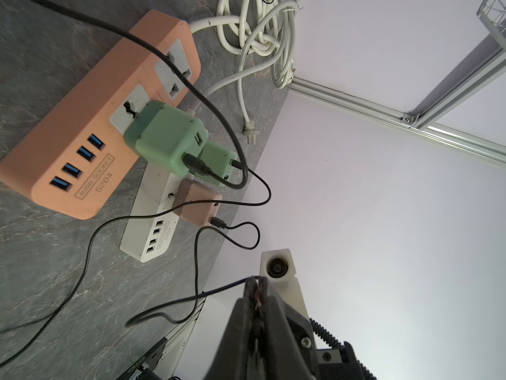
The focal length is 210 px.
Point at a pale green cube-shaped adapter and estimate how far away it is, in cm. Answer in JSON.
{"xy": [166, 133], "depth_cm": 15.4}
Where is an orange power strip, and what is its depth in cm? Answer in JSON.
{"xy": [67, 165], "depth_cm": 13.2}
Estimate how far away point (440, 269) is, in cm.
61.3
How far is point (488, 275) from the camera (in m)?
0.591
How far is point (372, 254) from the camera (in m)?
0.647
